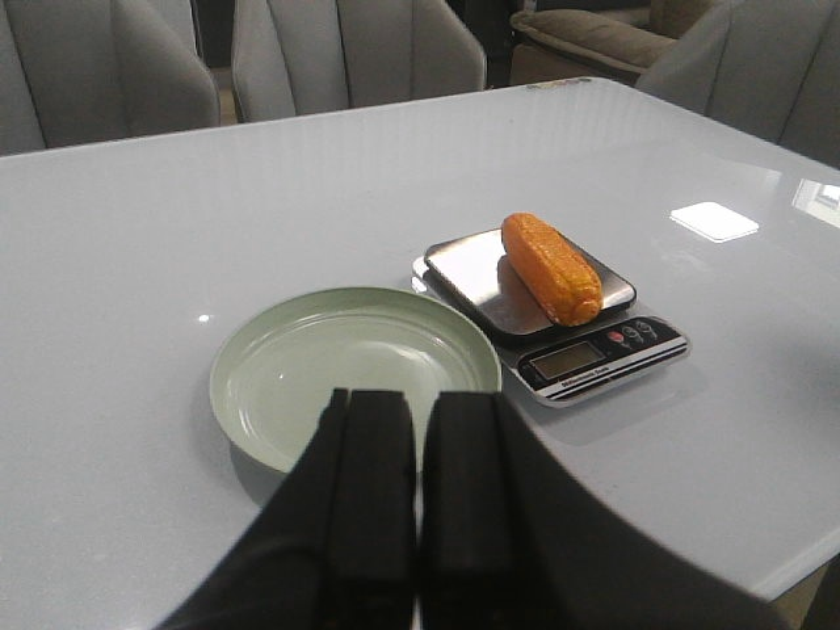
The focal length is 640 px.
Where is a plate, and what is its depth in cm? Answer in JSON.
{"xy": [355, 337], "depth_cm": 50.4}
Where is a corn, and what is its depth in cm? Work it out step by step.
Position in the image: (553, 269)
Endpoints: (526, 284), (573, 251)
Size in pixels = √((573 − 526)² + (284 − 251)²) = 57 px
True size ≈ 4.4 cm
Depth = focal length × true size / size in pixels = 640 × 4.4 / 57 = 49.4 cm
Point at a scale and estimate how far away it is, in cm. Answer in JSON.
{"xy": [565, 364], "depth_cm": 46.7}
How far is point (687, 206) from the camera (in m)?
0.742
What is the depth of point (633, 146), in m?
0.893
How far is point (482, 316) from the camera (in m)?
0.488
